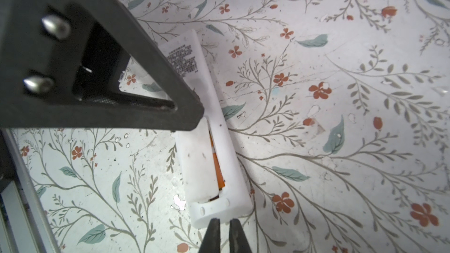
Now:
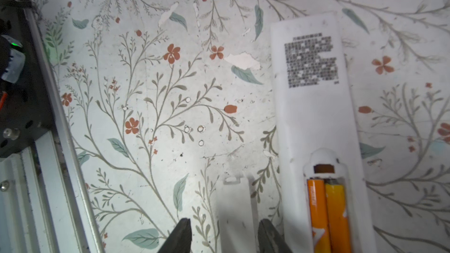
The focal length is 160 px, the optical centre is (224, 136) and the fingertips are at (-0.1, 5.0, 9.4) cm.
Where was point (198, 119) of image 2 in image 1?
[123, 130]
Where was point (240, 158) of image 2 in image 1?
[155, 146]
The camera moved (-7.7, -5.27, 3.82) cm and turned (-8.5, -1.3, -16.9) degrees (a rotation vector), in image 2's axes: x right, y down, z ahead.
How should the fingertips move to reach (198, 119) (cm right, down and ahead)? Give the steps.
Match in image 1: (123, 130)
Lens distortion: small
With the camera's turn undone = (123, 130) rotated by (8.5, 1.3, 16.9) degrees = (135, 77)
Shift in x = 135 - 198 = -63 px
Pixels from centre = 135 - 224 = -89 px
Depth = (focal length * move right - pixels from centre * move ahead) / shift = (160 * (-7.7) - (-89) * 3.82) / (-63) = (-1232 - (-339.98)) / (-63) = -892.02 / (-63) = 14.2 cm
Right of the camera = (x - centre x) * depth / focal length = (198 - 224) * 14.2 / 160 = -2.3 cm
Down from the camera = (y - centre y) * depth / focal length = (119 - 136) * 14.2 / 160 = -1.5 cm
From the fingertips = (right, down, depth) - fingertips = (-2.3, -1.5, 14.2) - (-0.1, 5.0, 9.4) = (-2.2, -6.5, 4.8) cm
Would closing now pinch that exact spot? no
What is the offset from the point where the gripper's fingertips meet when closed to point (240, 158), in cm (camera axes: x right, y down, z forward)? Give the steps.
Match in image 1: (155, 146)
Lens distortion: small
With the camera's turn undone = (155, 146) rotated by (8.5, 1.3, 16.9) degrees = (162, 103)
Shift in x = 162 - 240 = -78 px
Pixels from centre = 162 - 224 = -62 px
Depth = (focal length * move right - pixels from centre * move ahead) / shift = (160 * (-7.7) - (-62) * 3.82) / (-78) = (-1232 - (-236.84)) / (-78) = -995.16 / (-78) = 12.8 cm
Right of the camera: about 1.2 cm
Down from the camera: about 1.6 cm
From the fingertips = (right, down, depth) - fingertips = (1.2, 1.6, 12.8) - (-0.1, 5.0, 9.4) = (1.3, -3.4, 3.4) cm
Would closing now pinch that exact spot? no
